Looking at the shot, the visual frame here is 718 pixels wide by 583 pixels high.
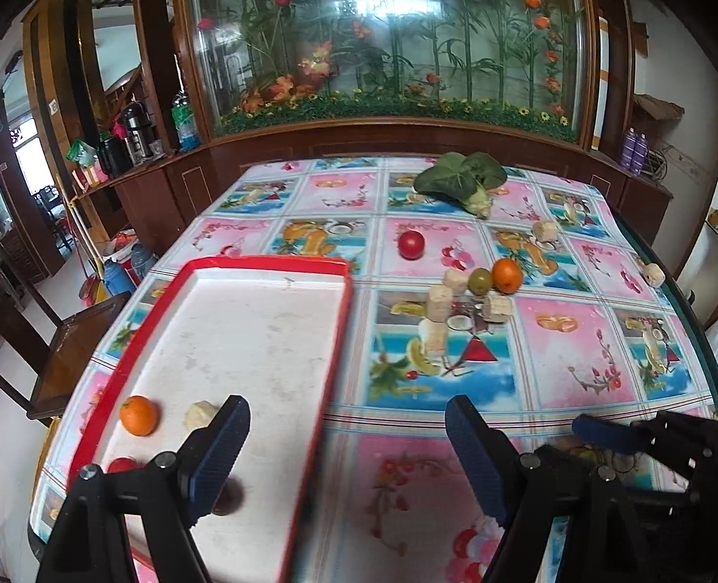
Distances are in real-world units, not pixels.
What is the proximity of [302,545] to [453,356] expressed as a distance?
18.1cm

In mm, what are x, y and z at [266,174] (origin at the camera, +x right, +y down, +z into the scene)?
(-182, -239, 547)

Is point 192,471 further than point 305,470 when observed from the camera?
No

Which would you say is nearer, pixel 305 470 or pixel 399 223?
pixel 305 470

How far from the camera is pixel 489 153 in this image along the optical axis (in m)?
1.085

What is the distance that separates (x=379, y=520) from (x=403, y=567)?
0.037 metres

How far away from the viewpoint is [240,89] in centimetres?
105.3

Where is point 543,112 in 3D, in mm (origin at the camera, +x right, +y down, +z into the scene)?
(823, -820, 957)

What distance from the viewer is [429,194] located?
1.489 feet

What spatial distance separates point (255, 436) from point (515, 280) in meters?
0.265

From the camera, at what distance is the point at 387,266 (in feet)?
1.053

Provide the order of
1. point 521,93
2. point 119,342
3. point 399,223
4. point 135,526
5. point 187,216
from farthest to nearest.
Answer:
point 187,216
point 521,93
point 399,223
point 119,342
point 135,526

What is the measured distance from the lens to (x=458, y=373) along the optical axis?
0.219 m

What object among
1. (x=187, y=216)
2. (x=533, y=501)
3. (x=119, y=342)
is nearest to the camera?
(x=533, y=501)

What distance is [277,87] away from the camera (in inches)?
39.65

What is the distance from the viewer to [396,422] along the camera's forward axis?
0.633 feet

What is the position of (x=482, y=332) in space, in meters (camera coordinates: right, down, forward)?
(0.110, 0.035, 0.247)

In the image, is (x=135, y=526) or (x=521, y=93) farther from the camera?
(x=521, y=93)

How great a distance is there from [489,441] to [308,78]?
1.333 metres

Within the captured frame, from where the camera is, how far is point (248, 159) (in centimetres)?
121.3

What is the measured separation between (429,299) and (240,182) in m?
0.471

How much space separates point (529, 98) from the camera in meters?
0.959

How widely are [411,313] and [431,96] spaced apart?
3.805 ft
